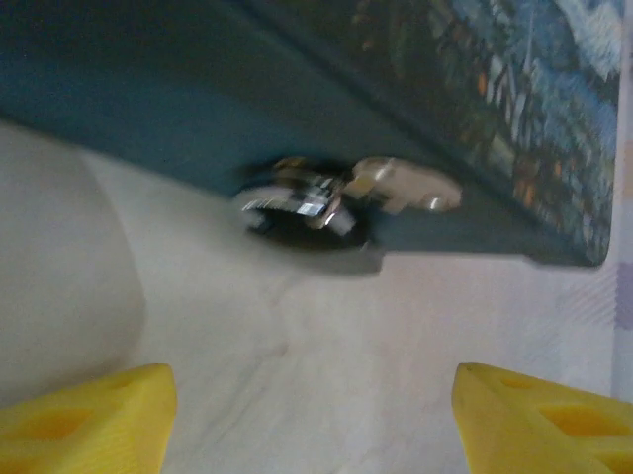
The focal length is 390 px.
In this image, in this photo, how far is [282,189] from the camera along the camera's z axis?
7.4 centimetres

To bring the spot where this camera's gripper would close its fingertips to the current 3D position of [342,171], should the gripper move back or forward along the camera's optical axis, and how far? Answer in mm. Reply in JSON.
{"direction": "back", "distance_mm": 28}

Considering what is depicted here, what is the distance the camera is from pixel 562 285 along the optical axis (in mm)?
318

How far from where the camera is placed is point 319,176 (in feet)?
0.23

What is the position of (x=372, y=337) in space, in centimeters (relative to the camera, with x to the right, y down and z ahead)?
(2.5, 4.0, 15.6)

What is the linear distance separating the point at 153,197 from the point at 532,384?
96mm

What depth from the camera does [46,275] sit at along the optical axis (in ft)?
0.27

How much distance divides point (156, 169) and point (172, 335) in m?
0.04

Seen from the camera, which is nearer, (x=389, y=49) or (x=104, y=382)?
(x=389, y=49)

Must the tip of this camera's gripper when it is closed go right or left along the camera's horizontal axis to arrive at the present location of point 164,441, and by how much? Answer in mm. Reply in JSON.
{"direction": "left", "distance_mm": 35}

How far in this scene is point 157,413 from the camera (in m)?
0.08

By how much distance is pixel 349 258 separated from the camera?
0.322 ft

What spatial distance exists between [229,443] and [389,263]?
90 millimetres

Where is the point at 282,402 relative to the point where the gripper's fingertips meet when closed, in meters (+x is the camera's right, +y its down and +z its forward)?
(-0.010, 0.018, 0.033)

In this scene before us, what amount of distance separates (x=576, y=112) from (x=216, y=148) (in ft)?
0.26

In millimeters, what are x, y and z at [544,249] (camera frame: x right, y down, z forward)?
(54, 3, 90)

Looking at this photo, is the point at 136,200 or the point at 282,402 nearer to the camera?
the point at 136,200

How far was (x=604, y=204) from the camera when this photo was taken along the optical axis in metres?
0.10

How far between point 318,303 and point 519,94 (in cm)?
9.2

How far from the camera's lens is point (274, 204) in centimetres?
8.0

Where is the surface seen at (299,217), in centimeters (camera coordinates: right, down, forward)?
(-0.3, -0.4, 8.5)

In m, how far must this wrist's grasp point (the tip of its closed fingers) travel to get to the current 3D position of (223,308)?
0.04

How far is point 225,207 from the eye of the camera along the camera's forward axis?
0.11 meters

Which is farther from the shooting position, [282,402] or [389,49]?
[282,402]

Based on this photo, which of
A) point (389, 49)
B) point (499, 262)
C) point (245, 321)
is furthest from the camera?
point (499, 262)

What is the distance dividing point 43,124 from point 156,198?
2.9 centimetres

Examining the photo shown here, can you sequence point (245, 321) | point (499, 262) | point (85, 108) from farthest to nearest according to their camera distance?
point (499, 262), point (245, 321), point (85, 108)
